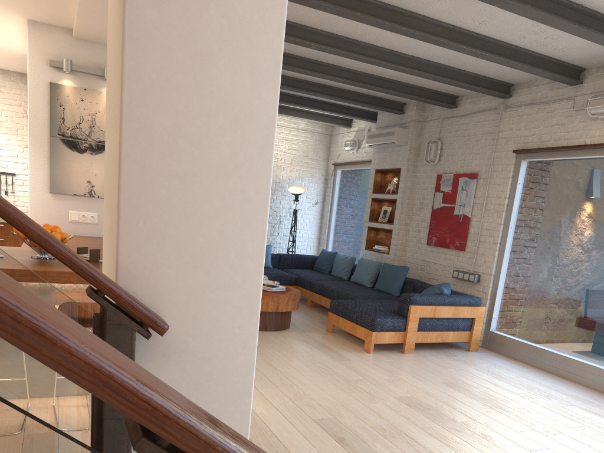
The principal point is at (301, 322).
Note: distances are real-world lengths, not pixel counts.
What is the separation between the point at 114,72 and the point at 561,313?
16.8 ft

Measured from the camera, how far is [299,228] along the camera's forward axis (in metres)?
9.84

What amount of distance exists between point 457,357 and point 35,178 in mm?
4689

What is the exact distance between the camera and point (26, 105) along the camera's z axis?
7.04 metres

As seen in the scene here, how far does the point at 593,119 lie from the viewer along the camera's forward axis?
497cm

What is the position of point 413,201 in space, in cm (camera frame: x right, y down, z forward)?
(161, -175, 746)

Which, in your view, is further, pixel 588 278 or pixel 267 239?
pixel 267 239

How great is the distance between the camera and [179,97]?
142 cm

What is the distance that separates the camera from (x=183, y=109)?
4.68 feet

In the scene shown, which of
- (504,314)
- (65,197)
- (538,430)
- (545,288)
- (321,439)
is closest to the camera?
(321,439)

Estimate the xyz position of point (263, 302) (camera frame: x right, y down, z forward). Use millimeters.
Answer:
(-435, -219, 5789)

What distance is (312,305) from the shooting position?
25.4 ft

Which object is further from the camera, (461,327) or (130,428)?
(461,327)

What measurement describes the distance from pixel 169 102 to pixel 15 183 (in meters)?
6.97

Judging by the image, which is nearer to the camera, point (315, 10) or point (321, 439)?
point (321, 439)

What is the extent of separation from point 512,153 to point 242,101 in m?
5.21

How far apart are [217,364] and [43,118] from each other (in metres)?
4.36

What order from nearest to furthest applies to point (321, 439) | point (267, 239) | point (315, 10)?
point (321, 439), point (315, 10), point (267, 239)

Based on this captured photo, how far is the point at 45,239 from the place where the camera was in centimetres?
127

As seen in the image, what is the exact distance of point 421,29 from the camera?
13.9ft

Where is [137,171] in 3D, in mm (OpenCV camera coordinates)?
(-453, -414, 1417)

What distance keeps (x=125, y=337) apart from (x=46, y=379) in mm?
236

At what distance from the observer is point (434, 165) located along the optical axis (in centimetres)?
704
